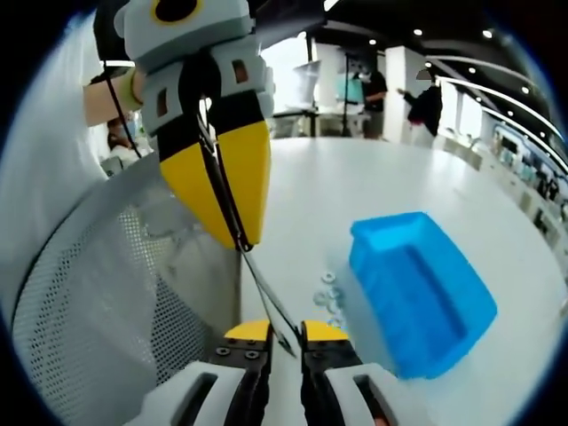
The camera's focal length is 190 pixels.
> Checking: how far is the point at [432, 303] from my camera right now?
About 15.4 cm
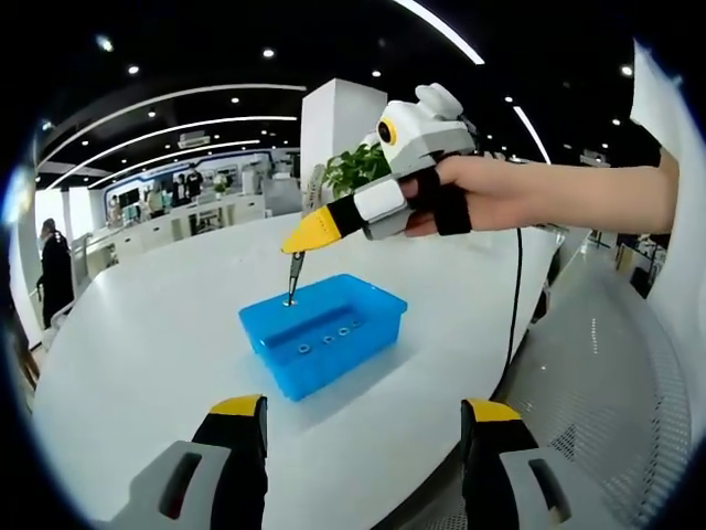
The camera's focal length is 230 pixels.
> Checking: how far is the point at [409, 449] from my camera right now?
About 16.2 cm
